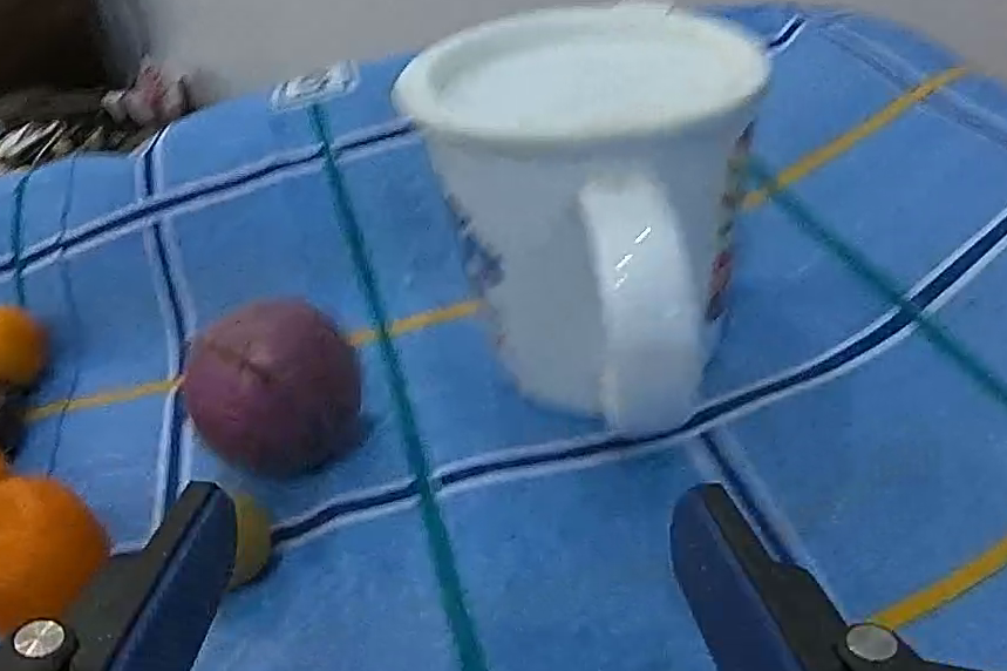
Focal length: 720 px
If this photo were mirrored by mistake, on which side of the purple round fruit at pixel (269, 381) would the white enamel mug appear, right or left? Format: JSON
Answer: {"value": "left"}
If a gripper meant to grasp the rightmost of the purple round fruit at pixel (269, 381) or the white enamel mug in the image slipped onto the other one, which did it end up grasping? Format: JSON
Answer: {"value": "the purple round fruit"}
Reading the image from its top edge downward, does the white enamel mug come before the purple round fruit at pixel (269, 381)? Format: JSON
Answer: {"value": "yes"}
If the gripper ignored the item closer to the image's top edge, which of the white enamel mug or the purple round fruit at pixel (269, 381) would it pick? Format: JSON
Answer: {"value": "the purple round fruit"}
